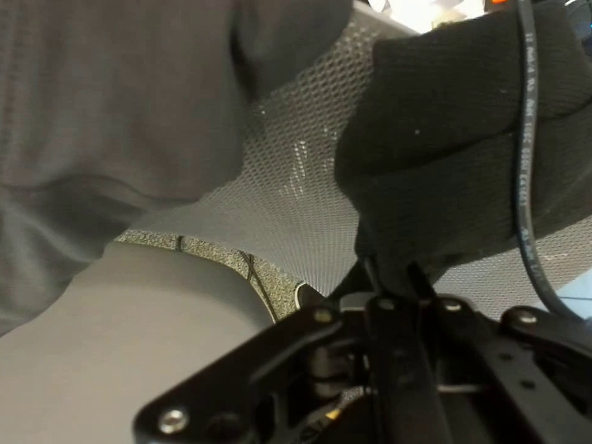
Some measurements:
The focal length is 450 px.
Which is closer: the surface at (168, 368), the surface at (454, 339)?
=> the surface at (454, 339)
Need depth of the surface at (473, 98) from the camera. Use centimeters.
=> 14.2cm
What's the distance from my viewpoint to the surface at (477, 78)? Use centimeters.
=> 14.1cm
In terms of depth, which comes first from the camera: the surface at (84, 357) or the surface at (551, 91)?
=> the surface at (551, 91)
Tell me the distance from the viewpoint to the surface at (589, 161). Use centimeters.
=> 15.2cm
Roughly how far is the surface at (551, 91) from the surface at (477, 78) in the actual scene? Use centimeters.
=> 2.4cm
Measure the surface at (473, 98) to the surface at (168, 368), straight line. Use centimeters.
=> 44.2cm
